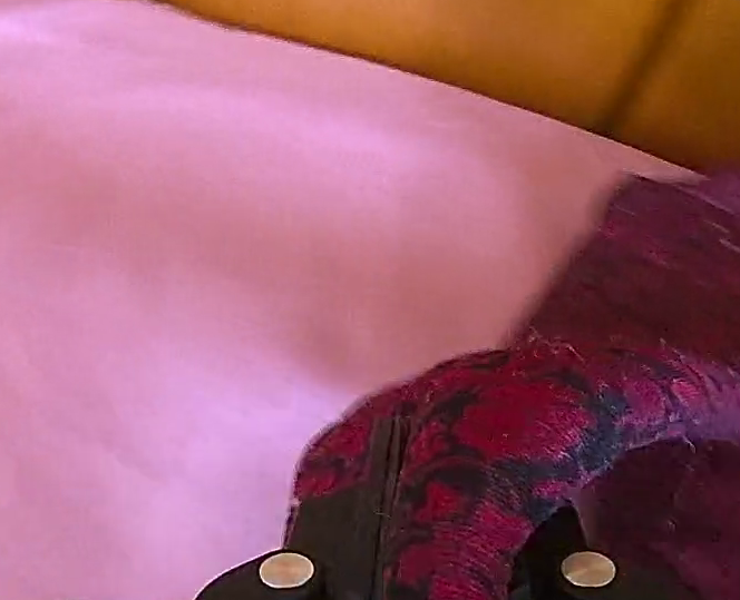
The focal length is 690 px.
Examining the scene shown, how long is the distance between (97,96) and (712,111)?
480 millimetres

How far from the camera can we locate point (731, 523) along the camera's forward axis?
238mm

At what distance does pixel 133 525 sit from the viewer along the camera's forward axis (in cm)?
23.0

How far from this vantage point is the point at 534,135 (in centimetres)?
45.5

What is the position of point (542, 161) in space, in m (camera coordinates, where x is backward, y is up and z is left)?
(-0.435, 0.091, -0.112)

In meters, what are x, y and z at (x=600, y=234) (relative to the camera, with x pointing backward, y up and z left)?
(-0.339, 0.034, -0.118)

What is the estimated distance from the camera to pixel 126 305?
28.8cm

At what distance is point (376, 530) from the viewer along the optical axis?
0.088 m

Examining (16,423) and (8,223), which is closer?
(16,423)

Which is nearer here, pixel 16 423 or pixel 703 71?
pixel 16 423

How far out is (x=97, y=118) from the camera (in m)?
0.361

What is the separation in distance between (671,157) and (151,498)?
0.511 metres

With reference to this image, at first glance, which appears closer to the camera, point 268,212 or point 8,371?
point 8,371

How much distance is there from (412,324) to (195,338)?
10.0 centimetres

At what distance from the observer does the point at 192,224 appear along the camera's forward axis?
327 mm

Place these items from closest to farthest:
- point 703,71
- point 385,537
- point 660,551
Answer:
point 385,537 → point 660,551 → point 703,71

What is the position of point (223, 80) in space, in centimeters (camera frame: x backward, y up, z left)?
(-41.0, 13.6, 9.4)

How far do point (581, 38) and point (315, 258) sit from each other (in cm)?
31.2

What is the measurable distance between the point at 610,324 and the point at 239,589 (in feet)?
0.821

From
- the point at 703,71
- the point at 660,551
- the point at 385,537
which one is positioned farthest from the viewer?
the point at 703,71

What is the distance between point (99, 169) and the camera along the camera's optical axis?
336 mm

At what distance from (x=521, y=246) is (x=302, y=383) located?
0.156 metres

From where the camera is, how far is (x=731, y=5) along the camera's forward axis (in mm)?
447
